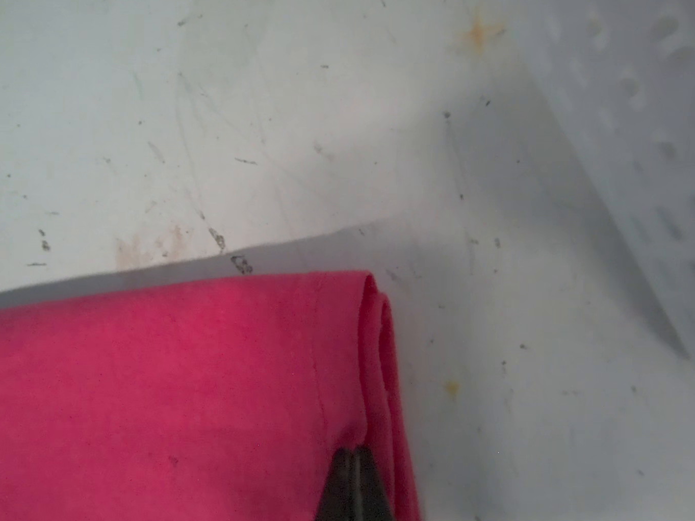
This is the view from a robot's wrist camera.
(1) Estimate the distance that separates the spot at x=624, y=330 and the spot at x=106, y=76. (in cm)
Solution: 19.3 centimetres
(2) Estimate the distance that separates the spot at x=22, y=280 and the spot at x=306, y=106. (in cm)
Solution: 12.4 centimetres
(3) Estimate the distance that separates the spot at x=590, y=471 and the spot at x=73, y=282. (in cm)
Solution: 17.7 centimetres
